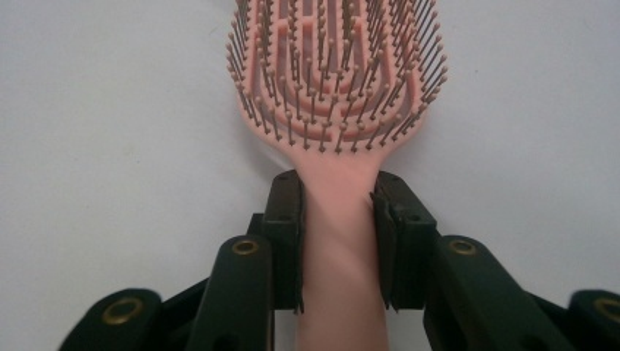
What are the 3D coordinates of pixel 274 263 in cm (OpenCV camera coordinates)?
(-0.8, 2.0, 7.1)

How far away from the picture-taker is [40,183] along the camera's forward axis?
11.4cm

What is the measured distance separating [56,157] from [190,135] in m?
0.049

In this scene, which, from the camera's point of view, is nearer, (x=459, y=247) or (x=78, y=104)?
(x=459, y=247)

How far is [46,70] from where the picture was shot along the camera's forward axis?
128 mm

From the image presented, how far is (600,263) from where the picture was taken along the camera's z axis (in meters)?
0.110

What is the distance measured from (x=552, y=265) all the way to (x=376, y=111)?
84 millimetres

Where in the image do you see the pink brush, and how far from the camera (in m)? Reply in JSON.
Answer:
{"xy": [338, 95], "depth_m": 0.091}

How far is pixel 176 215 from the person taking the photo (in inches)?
4.40

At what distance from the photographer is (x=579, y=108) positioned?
0.130 meters

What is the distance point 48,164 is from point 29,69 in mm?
45

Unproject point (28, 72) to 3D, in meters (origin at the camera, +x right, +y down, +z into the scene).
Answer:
(-0.114, -0.042, 0.128)

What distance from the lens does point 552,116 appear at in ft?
0.422

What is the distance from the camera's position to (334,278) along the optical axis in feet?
0.267

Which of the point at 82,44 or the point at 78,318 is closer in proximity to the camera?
the point at 78,318

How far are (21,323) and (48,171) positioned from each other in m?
0.051

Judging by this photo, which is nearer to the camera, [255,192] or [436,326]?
[436,326]

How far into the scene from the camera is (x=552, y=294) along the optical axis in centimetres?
10.7
